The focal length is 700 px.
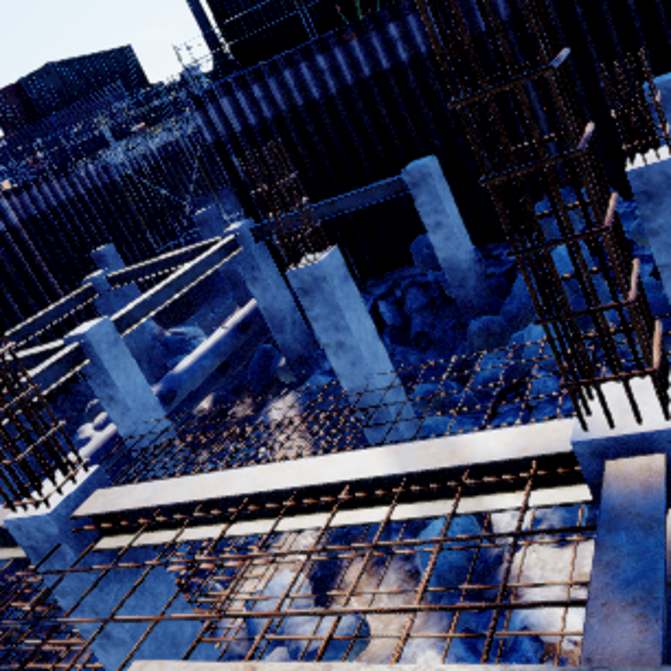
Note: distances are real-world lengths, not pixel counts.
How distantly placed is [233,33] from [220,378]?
30.5 ft

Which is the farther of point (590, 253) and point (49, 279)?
point (49, 279)

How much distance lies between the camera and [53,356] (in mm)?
12819

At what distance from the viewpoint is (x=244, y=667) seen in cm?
368

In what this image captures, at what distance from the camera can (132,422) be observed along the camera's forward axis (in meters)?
13.5

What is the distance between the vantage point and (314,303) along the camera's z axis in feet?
34.3

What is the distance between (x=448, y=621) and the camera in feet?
29.0

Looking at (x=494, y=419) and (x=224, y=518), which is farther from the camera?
(x=494, y=419)

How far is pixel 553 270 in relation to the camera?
3.39m

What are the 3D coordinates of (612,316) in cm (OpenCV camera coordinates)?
(449, -32, 1086)

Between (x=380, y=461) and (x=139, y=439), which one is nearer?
(x=380, y=461)

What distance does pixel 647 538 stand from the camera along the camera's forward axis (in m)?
3.16

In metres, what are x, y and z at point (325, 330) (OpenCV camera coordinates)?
(-0.09, -0.14, 10.62)

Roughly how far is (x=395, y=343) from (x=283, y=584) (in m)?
7.14

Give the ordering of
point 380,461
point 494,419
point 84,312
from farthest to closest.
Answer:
point 84,312
point 494,419
point 380,461

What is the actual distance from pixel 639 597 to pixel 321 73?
1566 cm

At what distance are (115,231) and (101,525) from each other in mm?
27020

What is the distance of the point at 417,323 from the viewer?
16191mm

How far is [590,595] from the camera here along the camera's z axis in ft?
10.0

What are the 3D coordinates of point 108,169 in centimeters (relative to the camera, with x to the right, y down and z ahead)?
(-978, -747, 3174)

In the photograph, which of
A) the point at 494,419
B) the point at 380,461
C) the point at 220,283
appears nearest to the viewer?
the point at 380,461

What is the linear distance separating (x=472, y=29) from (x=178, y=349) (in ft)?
44.8

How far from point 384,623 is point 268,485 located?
613cm
